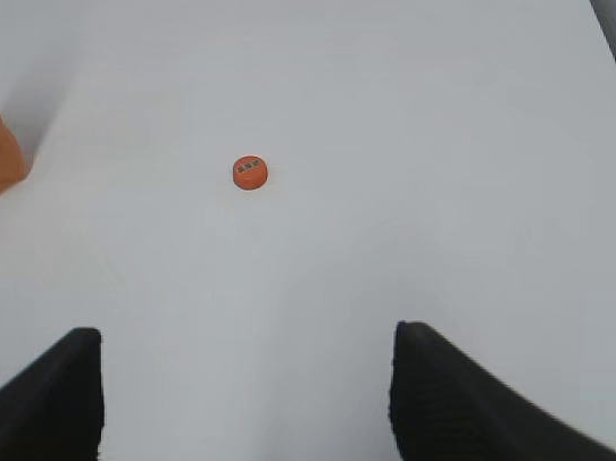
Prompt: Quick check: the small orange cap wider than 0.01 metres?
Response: yes

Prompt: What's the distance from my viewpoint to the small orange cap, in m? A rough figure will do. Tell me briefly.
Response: About 0.46 metres.

